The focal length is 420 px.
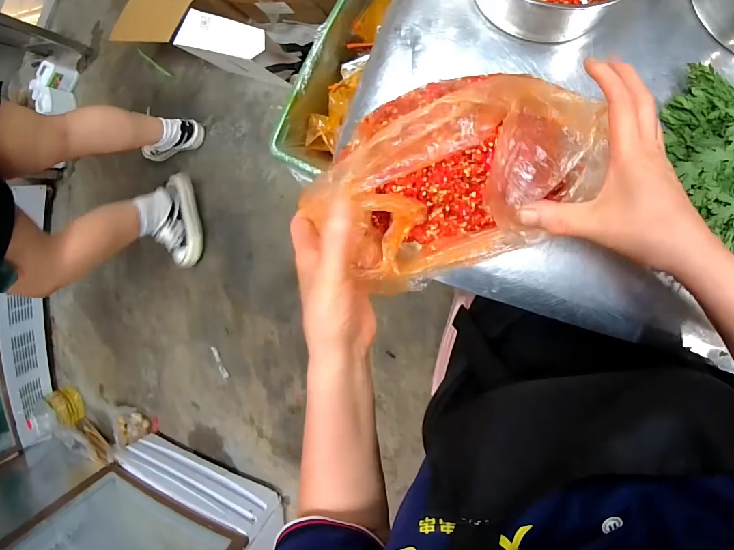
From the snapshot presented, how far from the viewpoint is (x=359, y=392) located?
31.3 centimetres

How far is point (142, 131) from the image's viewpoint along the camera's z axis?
3.057ft

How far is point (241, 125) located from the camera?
115.8 centimetres

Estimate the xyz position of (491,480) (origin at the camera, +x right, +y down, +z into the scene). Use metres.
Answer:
(0.063, 0.113, 0.202)

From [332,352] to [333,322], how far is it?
0.076 feet

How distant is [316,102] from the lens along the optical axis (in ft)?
2.22

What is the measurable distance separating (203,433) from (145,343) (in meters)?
0.39

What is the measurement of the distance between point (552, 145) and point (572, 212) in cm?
4.6

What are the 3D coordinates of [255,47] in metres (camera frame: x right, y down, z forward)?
(-0.280, -0.504, 0.838)

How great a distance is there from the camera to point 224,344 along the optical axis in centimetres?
129.8

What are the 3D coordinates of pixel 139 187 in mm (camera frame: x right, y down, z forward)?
(-1066, -371, 1695)

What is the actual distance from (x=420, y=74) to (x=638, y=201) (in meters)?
0.23

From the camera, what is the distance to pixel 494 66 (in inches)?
13.20

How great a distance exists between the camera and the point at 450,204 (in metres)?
0.34

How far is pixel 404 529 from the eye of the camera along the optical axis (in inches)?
8.03

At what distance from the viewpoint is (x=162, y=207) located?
107.5cm

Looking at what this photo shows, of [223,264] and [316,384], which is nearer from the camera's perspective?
[316,384]

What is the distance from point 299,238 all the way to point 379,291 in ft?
0.25

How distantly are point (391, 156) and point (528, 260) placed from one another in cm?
15.0
